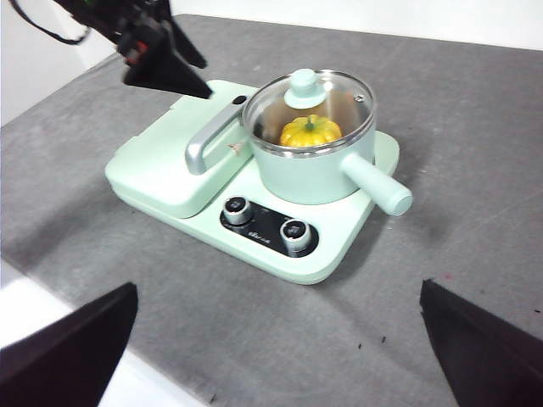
hmm, the pumpkin at <311, 131>... left of my hand or right?
right
Robot, how far forward along the gripper's pointing direction is the pumpkin at <311, 131> from your fingertips? No need to be exact. Write numbers in words.
thirty-nine centimetres
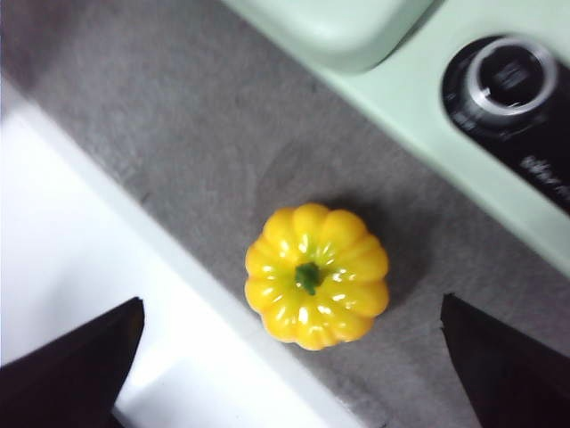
hmm, the pumpkin at <316, 275>... left of my hand or right?
right
Robot, how far forward along the gripper's pointing direction is the pumpkin at <316, 275> from your fingertips? No need to be exact. Write numbers in words.
eight centimetres
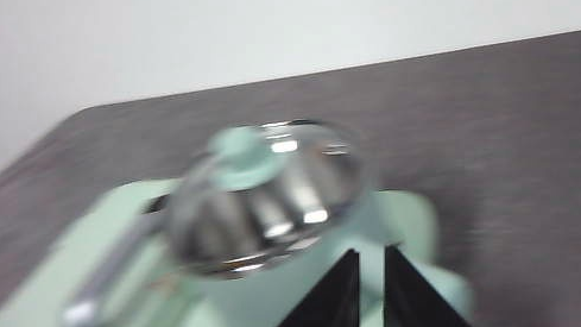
hmm, the lid at <264, 199>... left of my hand or right?
left
Robot, how far forward along the gripper's pointing direction is the lid at <264, 199> from your fingertips? No need to be exact. Write numbers in words.
twenty-three centimetres
